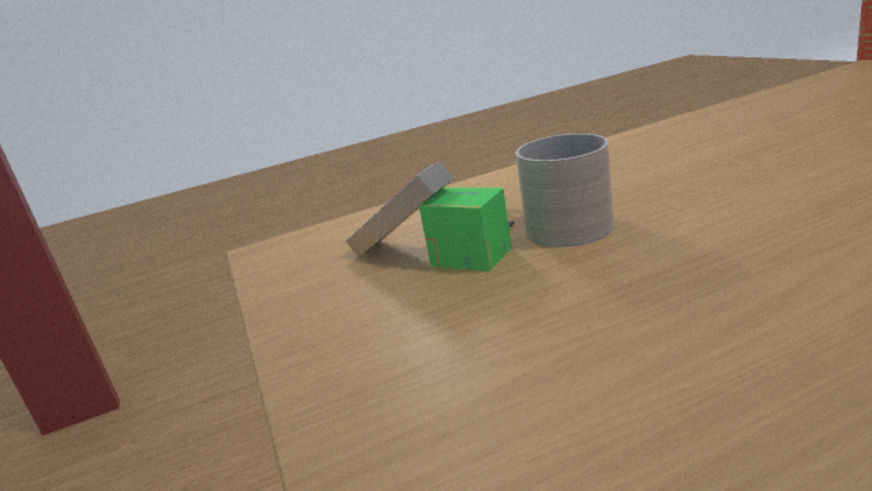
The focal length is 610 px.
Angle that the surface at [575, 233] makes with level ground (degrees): 90°
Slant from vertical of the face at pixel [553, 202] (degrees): 0°
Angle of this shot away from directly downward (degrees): 67°
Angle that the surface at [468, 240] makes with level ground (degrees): 90°
